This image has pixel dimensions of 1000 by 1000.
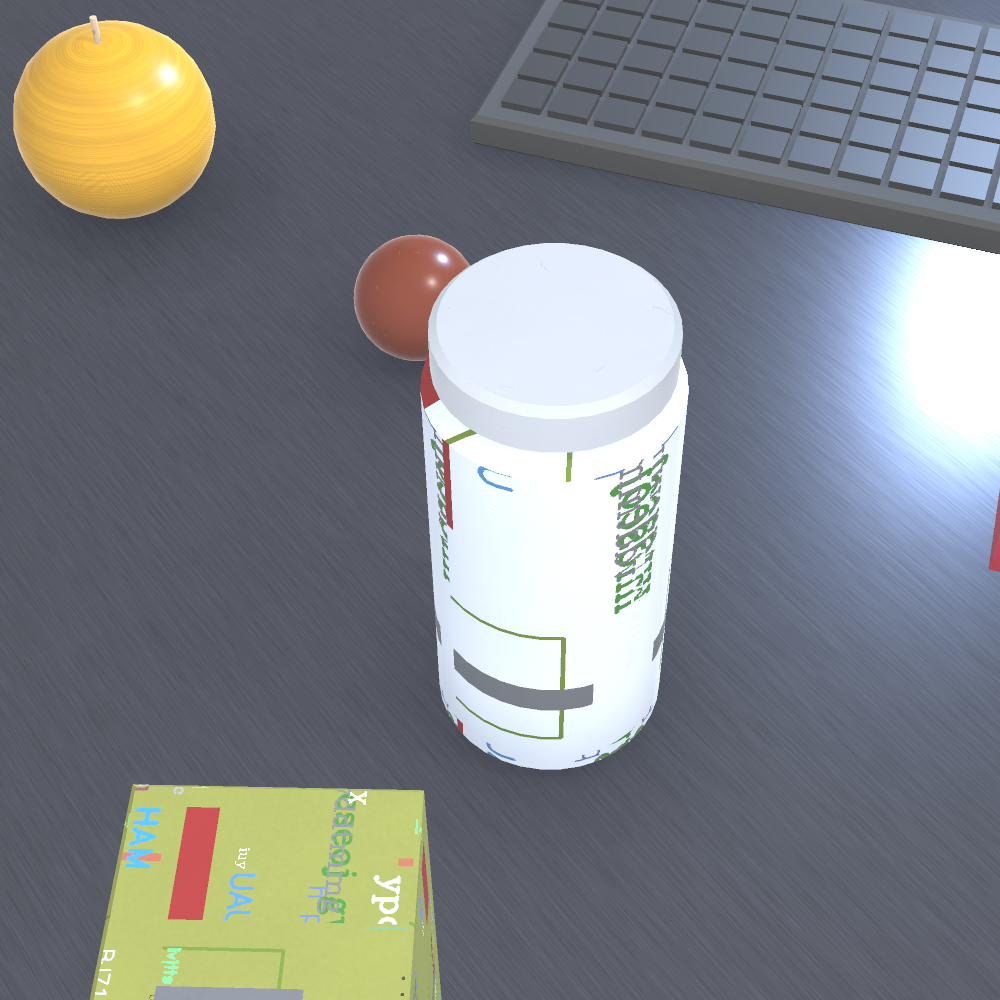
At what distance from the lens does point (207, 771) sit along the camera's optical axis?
48.9 cm

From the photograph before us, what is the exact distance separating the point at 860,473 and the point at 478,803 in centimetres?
17.5

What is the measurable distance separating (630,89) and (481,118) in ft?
0.196

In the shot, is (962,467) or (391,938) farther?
(962,467)

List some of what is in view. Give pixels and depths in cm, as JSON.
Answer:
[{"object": "jar", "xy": [552, 498], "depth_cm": 39.4}]

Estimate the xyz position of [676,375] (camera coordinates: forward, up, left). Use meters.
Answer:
(0.396, 0.029, -0.041)

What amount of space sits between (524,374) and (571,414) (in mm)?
15

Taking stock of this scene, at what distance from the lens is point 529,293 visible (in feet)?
1.319

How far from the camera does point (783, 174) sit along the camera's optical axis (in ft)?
2.104

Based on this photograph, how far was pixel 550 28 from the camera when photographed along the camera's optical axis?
2.298 ft

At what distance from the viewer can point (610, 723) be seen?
0.471 meters

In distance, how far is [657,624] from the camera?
458mm

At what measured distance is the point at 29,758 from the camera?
492 millimetres

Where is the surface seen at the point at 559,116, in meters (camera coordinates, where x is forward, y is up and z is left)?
(0.664, 0.148, -0.023)

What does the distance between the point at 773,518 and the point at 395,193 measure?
0.209 m

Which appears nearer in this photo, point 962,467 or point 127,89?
point 962,467

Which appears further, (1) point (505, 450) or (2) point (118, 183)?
(2) point (118, 183)

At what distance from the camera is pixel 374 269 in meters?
0.572
